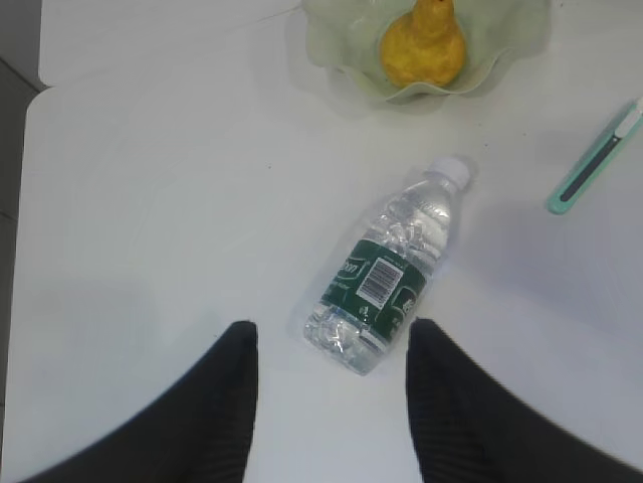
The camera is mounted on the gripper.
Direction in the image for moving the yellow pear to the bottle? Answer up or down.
down
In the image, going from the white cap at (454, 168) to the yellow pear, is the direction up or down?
up
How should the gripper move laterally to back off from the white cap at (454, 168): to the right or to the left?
left
